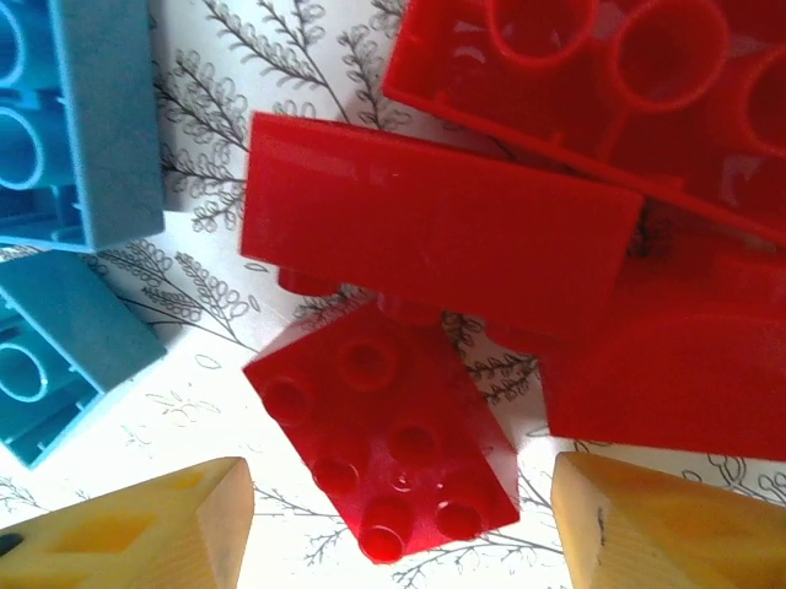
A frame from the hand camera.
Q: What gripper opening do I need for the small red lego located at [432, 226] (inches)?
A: 0.9 inches.
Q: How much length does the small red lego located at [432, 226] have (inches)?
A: 1.9 inches.
